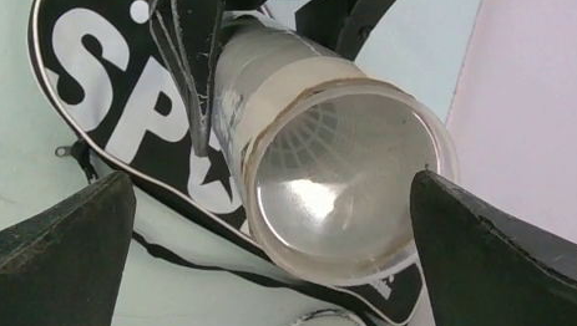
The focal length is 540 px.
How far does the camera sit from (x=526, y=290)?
8.3cm

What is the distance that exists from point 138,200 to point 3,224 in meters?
0.121

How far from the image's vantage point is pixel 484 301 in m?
0.100

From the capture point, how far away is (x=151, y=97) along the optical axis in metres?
0.492

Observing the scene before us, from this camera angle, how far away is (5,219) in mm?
436

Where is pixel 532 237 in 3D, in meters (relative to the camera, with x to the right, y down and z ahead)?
(0.043, 0.013, 0.096)

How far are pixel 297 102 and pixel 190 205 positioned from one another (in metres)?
0.407

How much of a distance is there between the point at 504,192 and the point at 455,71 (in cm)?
22.0

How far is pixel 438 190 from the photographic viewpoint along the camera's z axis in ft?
0.411

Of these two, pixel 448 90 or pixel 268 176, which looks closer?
pixel 268 176

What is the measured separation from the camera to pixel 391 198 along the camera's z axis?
0.596ft

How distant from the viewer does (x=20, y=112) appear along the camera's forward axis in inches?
16.95

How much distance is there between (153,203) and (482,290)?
1.499ft

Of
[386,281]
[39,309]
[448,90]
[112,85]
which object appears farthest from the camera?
[448,90]

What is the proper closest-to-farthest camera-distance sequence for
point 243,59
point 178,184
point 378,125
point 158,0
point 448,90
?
point 378,125, point 243,59, point 158,0, point 178,184, point 448,90

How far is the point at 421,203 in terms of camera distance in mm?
137

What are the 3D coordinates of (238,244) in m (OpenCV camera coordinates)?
(-0.056, 0.089, 0.606)

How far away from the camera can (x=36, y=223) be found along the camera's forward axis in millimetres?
104

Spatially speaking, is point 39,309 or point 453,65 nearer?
point 39,309

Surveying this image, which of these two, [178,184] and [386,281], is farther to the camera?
[386,281]

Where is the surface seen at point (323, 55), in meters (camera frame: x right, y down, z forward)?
(0.013, -0.041, 0.203)

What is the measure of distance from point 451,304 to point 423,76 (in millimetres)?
760

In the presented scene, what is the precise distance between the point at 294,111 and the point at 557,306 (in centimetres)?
9.3
